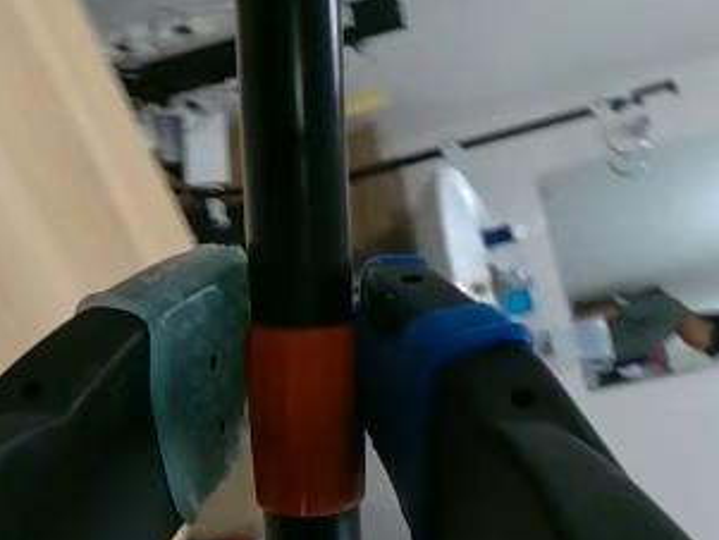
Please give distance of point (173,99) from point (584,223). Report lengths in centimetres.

That's roughly 112.3 centimetres.

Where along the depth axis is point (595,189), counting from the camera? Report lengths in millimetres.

Around 2475 millimetres.

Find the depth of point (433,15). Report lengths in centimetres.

The depth is 206.6 centimetres.

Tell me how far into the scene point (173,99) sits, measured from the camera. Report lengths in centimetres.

It's 200.6 centimetres away.

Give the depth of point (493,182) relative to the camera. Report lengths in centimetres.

Around 254.0 centimetres.

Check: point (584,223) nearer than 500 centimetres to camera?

Yes.

